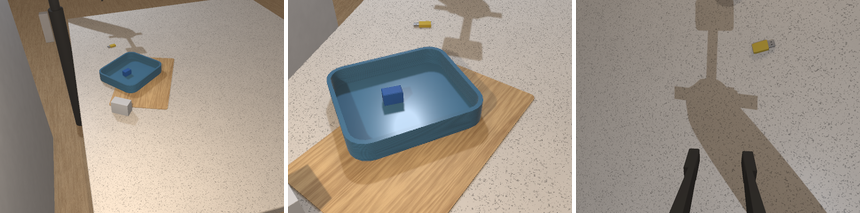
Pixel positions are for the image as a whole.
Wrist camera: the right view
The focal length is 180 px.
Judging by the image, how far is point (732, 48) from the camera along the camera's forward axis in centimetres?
33.9

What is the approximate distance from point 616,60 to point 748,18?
12.32 inches

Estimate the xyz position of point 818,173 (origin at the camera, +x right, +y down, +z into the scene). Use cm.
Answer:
(15.7, 10.5, 27.5)

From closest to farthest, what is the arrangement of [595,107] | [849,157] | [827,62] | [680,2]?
[849,157]
[827,62]
[680,2]
[595,107]

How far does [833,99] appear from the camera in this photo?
28.2 cm

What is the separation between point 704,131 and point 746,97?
102mm

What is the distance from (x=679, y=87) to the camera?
35.8 centimetres

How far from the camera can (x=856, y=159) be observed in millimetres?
264

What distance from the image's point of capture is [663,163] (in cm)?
34.7

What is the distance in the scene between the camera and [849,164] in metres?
0.265

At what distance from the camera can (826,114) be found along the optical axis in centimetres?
28.2

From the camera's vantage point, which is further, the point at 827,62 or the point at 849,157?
the point at 827,62

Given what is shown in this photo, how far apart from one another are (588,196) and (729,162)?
330 mm

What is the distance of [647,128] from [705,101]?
139 mm

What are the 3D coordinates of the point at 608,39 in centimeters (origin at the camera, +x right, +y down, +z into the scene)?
(-26.7, -16.3, 42.7)

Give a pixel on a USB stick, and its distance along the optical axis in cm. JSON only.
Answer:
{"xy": [763, 46], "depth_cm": 31.5}

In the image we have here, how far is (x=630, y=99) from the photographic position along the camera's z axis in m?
0.387

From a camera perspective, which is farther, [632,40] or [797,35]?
[632,40]
